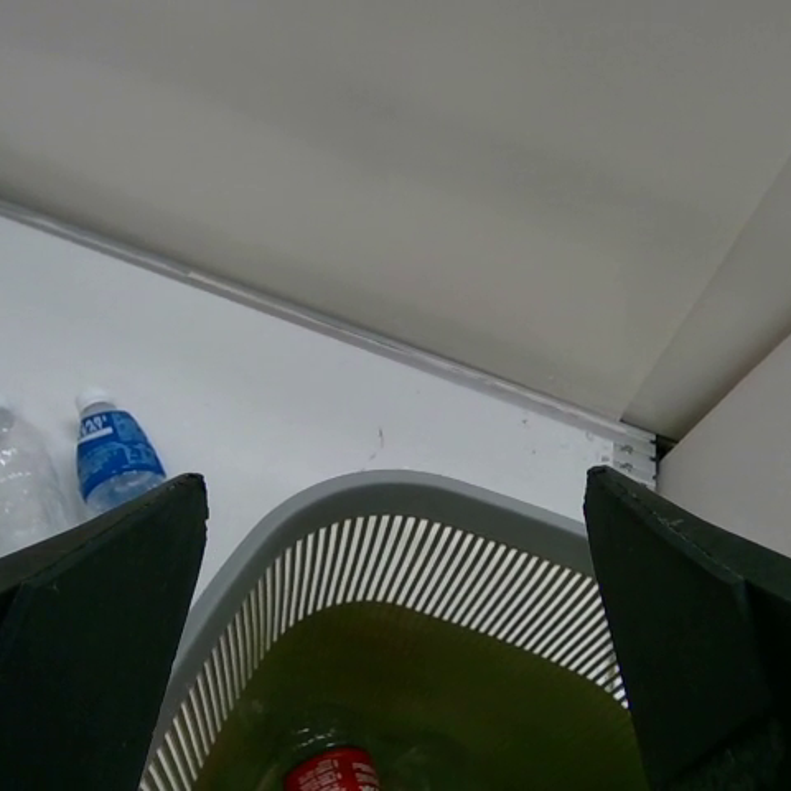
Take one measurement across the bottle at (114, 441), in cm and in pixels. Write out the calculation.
Physical span ≈ 5.6 cm
Edge pixels: (77, 460), (140, 429)
Span in pixels = √((140 - 77)² + (460 - 429)²) = 70 px
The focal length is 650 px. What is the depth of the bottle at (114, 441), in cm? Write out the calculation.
Depth = focal length × physical span / span in pixels = 650 × 5.6 / 70 = 52.0 cm
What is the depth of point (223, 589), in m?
0.236
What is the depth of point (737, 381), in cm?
75.0
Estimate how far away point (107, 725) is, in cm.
10.1
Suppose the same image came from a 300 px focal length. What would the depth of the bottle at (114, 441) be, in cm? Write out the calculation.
Depth = focal length × physical span / span in pixels = 300 × 5.6 / 70 = 24.0 cm
